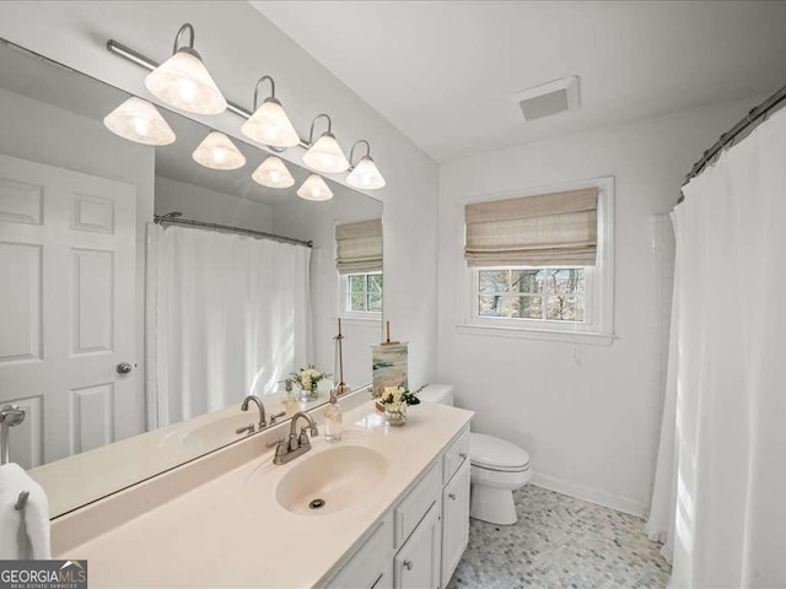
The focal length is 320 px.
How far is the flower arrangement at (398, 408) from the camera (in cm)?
144.0
